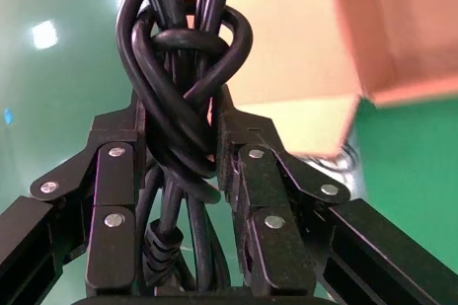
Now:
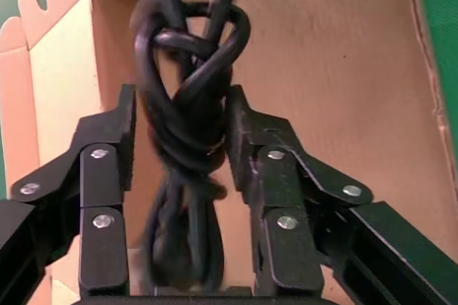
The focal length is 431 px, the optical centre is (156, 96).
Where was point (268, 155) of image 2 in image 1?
on the gripper
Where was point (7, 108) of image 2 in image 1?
out of view
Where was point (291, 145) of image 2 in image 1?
on the gripper
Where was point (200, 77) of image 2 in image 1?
moved
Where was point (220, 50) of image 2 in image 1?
moved
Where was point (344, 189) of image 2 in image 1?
on the gripper
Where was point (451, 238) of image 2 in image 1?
out of view
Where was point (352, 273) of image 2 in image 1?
on the gripper
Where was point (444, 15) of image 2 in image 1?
out of view
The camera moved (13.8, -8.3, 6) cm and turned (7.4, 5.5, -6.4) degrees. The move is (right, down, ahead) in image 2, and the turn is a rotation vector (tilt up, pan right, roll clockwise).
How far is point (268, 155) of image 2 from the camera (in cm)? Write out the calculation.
Same point in image 1: it moves with the camera, so can't triangulate
Estimated depth ≈ 12.1 cm
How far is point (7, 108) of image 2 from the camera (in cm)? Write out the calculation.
Same point in image 1: out of view, so can't triangulate
Estimated depth ≈ 45.9 cm
